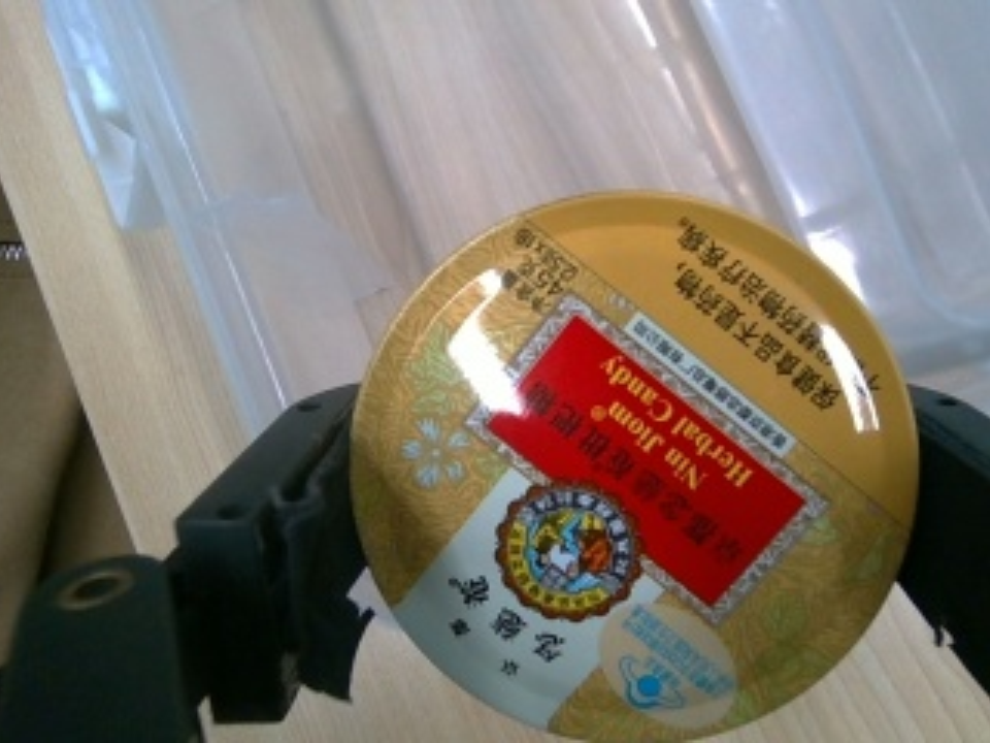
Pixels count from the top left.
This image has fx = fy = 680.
Teleop here, how wide is the red label so I can set the jaws? 1.3 centimetres wide.
How long would the red label be if I held it up to a ruler? 3.3 centimetres.
Can you tell how far the red label is from the camera? Approximately 7.3 centimetres.
distance camera the round candy tin 7.4 centimetres.
